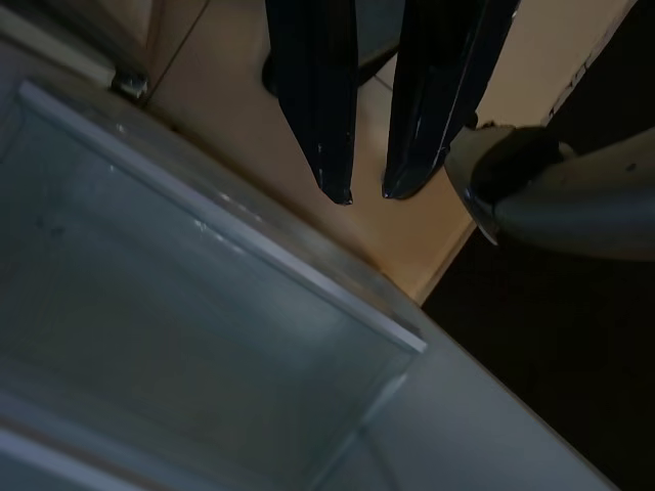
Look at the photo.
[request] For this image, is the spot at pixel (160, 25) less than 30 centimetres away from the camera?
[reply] no
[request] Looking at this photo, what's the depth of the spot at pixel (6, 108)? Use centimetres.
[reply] 31.4 centimetres
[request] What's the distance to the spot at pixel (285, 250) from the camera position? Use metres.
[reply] 0.412 metres
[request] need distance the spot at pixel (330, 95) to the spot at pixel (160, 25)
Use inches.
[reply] 26.7 inches
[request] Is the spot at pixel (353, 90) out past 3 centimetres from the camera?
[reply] yes
